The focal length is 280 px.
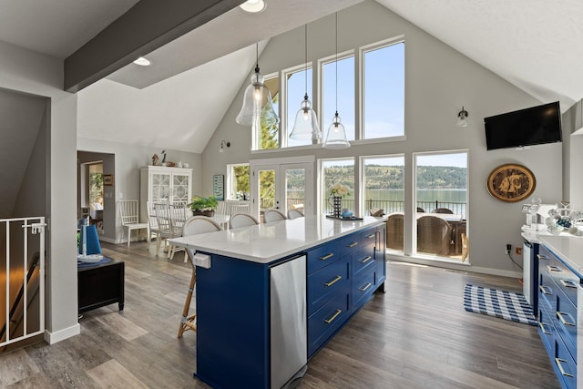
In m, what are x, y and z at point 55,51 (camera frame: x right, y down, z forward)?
(-1.86, -1.13, 2.20)

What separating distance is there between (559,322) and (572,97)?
287 centimetres

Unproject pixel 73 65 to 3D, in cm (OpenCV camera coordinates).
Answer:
(-175, -104, 224)

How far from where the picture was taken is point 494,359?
209 centimetres

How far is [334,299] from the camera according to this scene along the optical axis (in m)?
2.21

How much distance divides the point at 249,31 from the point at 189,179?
20.2 feet

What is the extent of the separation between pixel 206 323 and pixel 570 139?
4593 mm

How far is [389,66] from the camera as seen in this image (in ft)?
16.9

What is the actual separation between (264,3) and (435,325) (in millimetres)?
2928

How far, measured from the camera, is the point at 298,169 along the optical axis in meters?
6.15

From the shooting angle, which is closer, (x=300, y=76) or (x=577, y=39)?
(x=577, y=39)

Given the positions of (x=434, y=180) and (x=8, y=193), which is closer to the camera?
(x=8, y=193)

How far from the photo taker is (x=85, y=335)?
7.87 ft

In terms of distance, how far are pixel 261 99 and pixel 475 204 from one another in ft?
12.2

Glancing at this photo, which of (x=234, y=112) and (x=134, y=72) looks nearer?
(x=134, y=72)

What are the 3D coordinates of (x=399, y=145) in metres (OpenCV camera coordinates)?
(1.89, -0.86, 4.89)

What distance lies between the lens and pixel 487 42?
3316 millimetres

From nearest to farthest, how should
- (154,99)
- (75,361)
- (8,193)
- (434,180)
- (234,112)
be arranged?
(75,361)
(8,193)
(434,180)
(154,99)
(234,112)

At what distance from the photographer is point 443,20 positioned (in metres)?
3.62

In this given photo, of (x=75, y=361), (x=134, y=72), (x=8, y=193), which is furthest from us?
(x=8, y=193)

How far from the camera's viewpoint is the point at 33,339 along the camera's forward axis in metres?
2.38

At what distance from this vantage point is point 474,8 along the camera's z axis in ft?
9.08

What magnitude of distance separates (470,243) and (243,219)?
11.6ft
